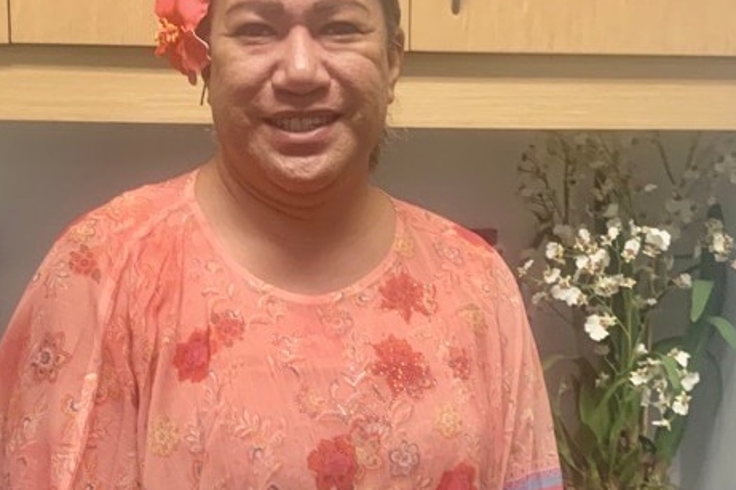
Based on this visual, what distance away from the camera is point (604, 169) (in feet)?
4.54

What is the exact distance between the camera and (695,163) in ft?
4.62

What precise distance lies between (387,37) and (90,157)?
0.60 metres

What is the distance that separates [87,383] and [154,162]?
57cm

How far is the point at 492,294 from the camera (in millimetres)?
1020

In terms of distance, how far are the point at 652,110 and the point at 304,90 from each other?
469mm

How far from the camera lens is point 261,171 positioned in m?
0.91

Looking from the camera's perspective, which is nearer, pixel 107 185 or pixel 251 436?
pixel 251 436

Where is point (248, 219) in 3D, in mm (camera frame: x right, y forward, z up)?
(-112, 947, 24)

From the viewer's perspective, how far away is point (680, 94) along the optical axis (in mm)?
1152

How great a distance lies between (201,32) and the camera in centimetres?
92

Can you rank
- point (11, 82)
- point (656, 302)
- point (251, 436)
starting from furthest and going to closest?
point (656, 302) → point (11, 82) → point (251, 436)

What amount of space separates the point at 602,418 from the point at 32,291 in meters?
0.78

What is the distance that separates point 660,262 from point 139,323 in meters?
0.78

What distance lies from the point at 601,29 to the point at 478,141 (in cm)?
36

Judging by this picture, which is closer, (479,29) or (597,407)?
(479,29)

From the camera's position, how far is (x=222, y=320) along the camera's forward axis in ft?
2.97

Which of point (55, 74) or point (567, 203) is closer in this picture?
point (55, 74)

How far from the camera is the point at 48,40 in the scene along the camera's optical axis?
1.04 meters

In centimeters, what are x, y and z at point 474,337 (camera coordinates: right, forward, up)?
(10, 98, -9)

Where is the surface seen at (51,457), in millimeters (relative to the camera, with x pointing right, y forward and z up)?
(-270, 866, -181)

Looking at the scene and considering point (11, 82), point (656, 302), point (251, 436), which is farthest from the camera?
point (656, 302)

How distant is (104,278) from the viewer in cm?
89
